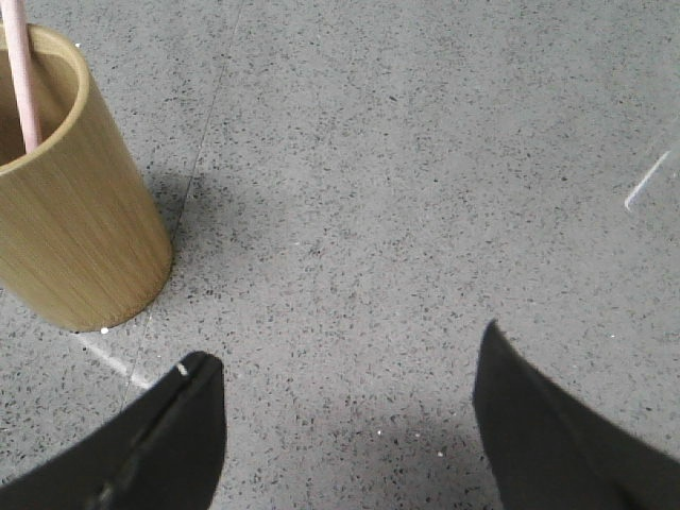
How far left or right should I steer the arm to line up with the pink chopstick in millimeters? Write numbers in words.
Left by one hundred thirty millimetres
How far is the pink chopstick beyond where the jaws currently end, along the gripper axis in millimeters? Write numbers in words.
One hundred twenty-one millimetres
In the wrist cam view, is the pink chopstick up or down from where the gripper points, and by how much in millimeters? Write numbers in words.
Up by fifty-six millimetres
